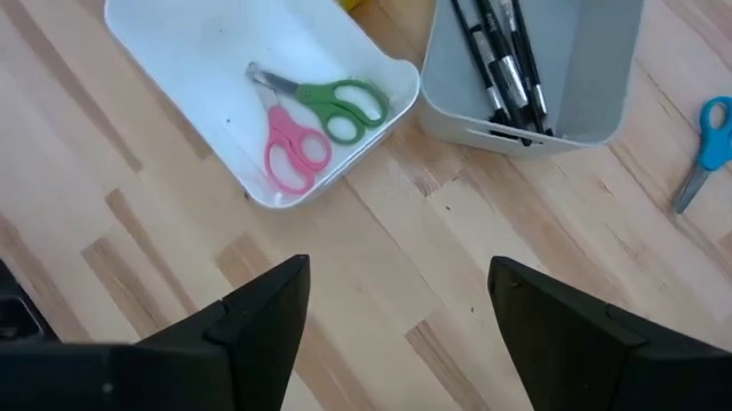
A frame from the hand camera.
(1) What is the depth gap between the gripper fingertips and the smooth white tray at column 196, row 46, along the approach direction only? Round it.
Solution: 26 centimeters.
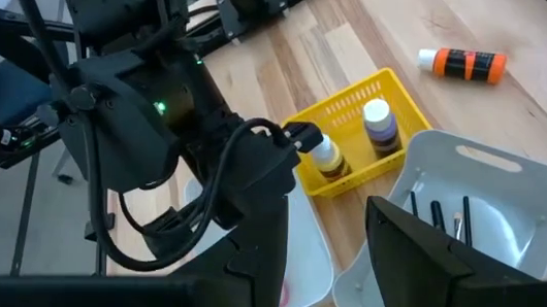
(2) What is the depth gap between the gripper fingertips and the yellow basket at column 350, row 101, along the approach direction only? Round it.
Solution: 33 centimeters.
